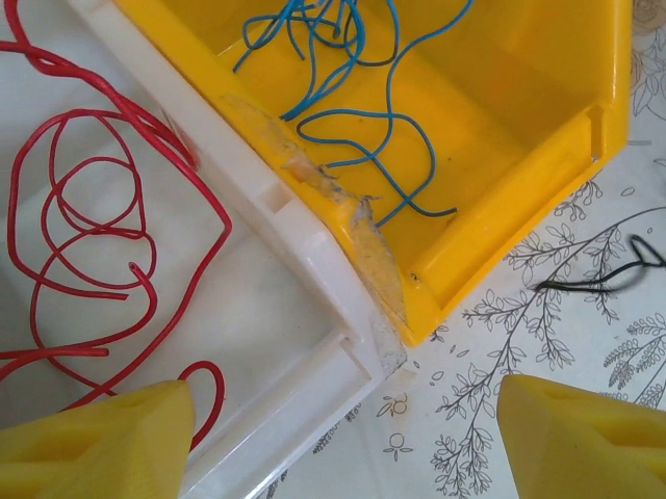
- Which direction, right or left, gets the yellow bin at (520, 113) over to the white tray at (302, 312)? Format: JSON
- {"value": "left"}
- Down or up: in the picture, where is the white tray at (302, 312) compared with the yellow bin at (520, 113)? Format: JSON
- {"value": "down"}
